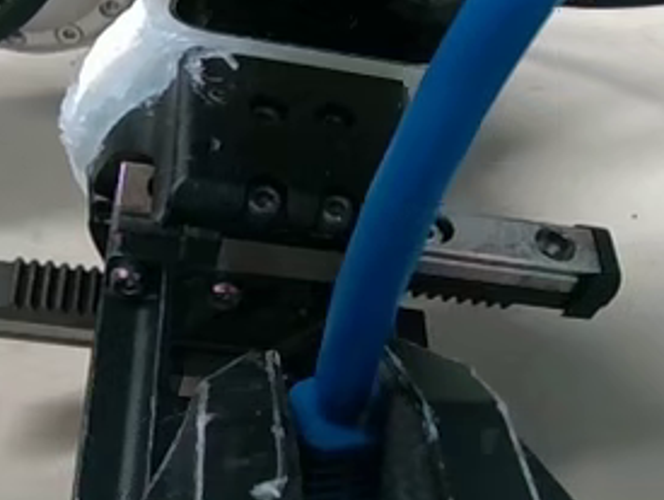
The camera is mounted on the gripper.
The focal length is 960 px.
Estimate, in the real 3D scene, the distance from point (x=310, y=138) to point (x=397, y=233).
2.1 inches
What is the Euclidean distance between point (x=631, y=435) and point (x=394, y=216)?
4.3 inches
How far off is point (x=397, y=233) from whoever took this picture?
3.0 inches
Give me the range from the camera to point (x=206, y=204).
4.7 inches
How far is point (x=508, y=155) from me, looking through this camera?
9.2 inches
